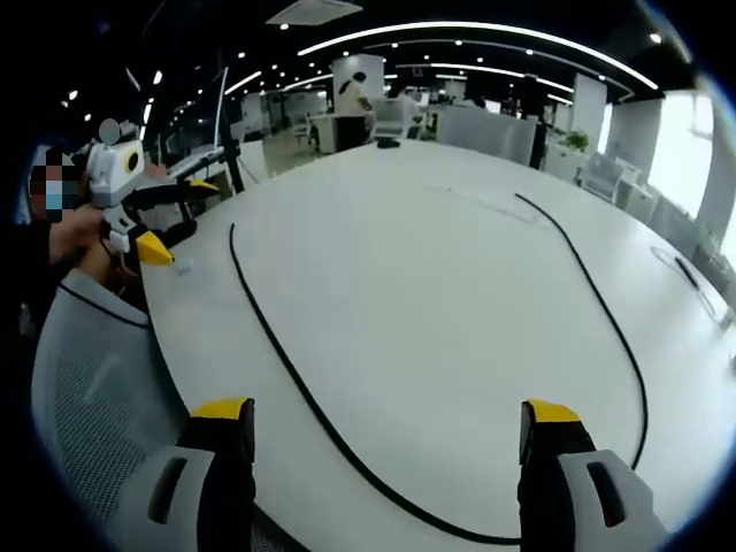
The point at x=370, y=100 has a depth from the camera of 260 cm.
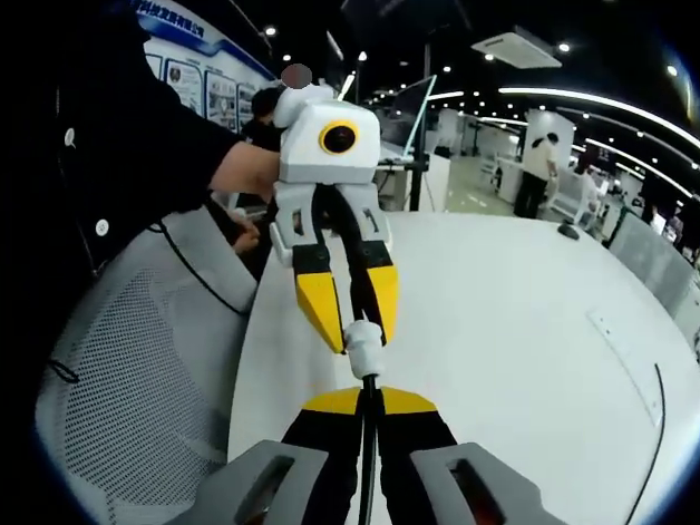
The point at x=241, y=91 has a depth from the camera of 248 cm.
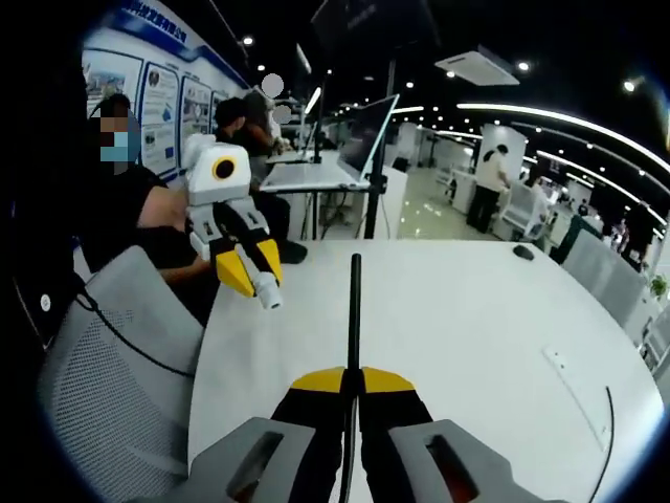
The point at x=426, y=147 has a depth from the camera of 503 cm.
